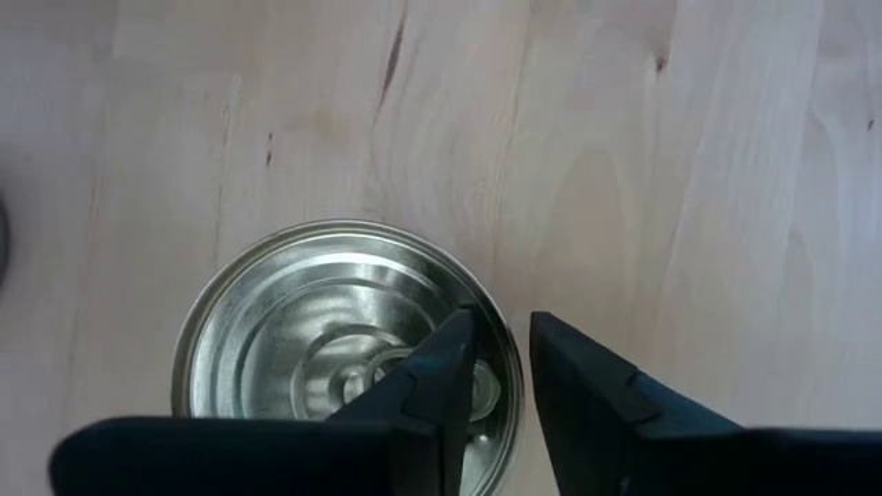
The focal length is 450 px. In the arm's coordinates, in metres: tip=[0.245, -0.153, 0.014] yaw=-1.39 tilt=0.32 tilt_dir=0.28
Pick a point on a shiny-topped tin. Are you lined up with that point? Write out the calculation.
Shiny-topped tin: pixel (345, 352)
Going straight down, the gripper lands at: (486, 330)
Error right in the image ~ -0.034 m
Error up in the image ~ -0.005 m
Image right, in the arm's axes = (cos(yaw), sin(yaw)) = (cos(-1.39), sin(-1.39)) = (0.180, -0.984)
Image up, in the arm's axes = (-sin(yaw), cos(yaw)) = (0.984, 0.180)
Move = error right * image right + error up * image up = -0.034 * (0.180, -0.984) + (-0.005) * (0.984, 0.180) = (-0.011, 0.033) m
Goal = tip + move = (0.245, -0.153) + (-0.011, 0.033) = (0.234, -0.120) m
Length of the move = sqrt((-0.011)**2 + 0.033**2) = 0.035 m
Lined up (within 0.02 m)? 0.035 >= 0.02, so no
